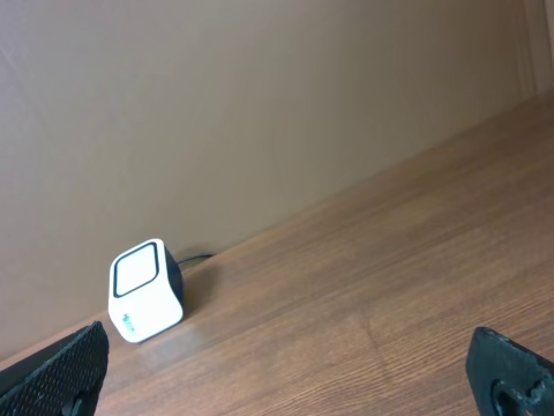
the spot at pixel column 326, row 65 z distance from camera (cm)	56.3
farther object (the spot at pixel column 144, row 340 | the spot at pixel column 327, row 355)	spot at pixel column 144, row 340
the spot at pixel column 424, row 21 distance to camera (cm)	55.7
the spot at pixel column 368, row 51 camera range (cm)	56.3
viewer distance to the spot at pixel column 316, row 246 (cm)	51.7
